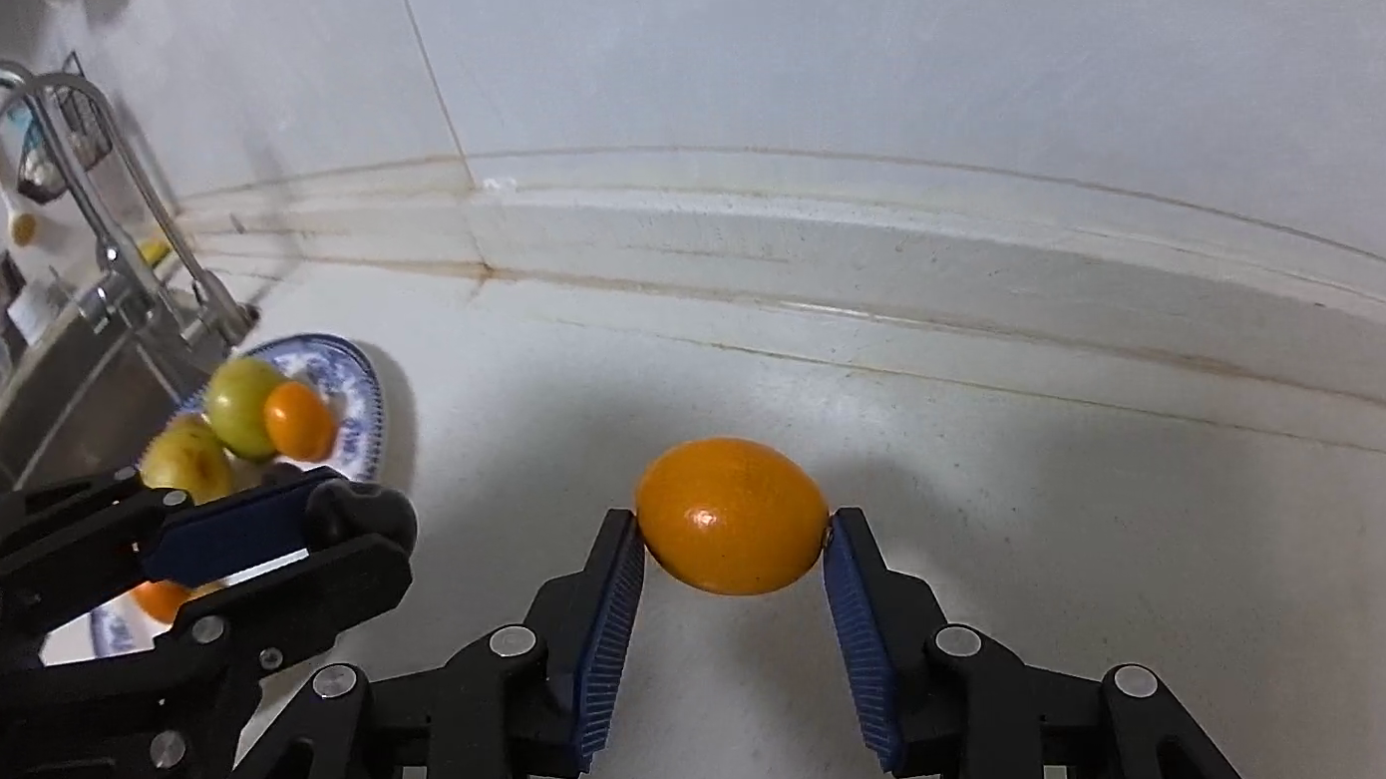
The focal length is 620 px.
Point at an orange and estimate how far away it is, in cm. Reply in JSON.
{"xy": [732, 518], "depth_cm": 10.2}
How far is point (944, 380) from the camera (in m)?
0.216
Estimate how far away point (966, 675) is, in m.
0.067
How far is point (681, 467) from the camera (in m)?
0.111
